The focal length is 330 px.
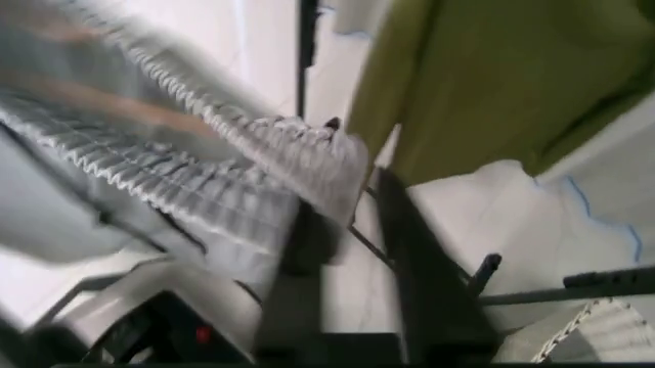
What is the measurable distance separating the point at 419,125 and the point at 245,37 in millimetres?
1130

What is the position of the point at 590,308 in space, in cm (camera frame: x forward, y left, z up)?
(65.6, -53.4, -25.1)

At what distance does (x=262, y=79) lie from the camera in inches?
50.04

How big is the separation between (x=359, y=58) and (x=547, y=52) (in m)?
1.080

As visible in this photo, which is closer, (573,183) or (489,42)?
(489,42)

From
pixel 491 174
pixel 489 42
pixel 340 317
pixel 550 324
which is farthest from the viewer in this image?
pixel 491 174

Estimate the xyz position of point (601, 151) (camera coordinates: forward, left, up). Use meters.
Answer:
(1.056, -0.895, 0.104)

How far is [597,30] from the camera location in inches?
12.88

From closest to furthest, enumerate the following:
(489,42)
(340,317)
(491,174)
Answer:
(489,42), (340,317), (491,174)

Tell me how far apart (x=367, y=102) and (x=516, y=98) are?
0.668ft

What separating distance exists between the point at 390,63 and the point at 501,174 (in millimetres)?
1087

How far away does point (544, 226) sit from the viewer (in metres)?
1.183

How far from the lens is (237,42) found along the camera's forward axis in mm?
1319

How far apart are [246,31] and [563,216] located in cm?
141.9

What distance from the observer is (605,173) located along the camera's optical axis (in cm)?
110.1

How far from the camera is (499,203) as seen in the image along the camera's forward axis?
3.897 feet

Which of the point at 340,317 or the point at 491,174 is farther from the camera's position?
the point at 491,174

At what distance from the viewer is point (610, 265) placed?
3.778ft

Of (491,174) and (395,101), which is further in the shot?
(491,174)

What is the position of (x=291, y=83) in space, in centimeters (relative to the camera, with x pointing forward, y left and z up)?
(127.8, 13.1, 39.0)

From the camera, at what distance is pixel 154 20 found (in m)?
1.306

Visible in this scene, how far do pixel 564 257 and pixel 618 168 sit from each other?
0.341 metres

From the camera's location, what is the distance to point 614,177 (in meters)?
1.085
